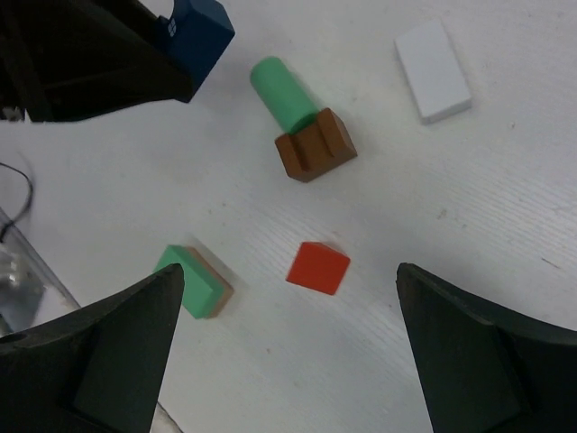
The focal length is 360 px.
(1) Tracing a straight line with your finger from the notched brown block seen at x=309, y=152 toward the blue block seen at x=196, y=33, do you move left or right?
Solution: left
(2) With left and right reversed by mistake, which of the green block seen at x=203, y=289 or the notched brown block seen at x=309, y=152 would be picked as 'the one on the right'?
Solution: the green block
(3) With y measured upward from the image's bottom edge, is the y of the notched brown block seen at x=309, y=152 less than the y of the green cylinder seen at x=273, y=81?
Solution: yes
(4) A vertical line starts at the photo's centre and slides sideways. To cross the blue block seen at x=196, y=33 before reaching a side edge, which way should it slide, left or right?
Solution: left
